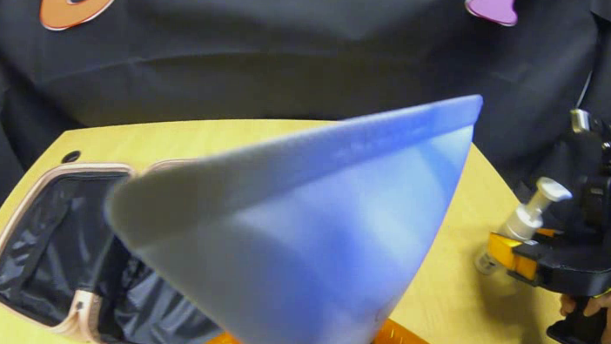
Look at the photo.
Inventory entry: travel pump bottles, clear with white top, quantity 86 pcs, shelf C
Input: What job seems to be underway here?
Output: It looks like grippers are picking up toiletry-like items, perhaps to pack them into the open case.
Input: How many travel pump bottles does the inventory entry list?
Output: 86 pcs
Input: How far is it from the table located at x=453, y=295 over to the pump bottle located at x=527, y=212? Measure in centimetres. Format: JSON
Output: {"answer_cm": 16.1}
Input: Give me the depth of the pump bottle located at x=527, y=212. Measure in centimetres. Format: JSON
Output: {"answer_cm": 25.3}
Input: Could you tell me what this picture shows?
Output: A blurry white and bluish object held close to the camera by orange gripper fingers, above a light wooden table with an open black case on the left and another gripper by a pump bottle on the right, against a black cloth backdrop.
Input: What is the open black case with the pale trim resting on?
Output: It is resting on the light wooden table.
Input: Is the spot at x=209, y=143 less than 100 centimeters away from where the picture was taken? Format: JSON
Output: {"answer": true}
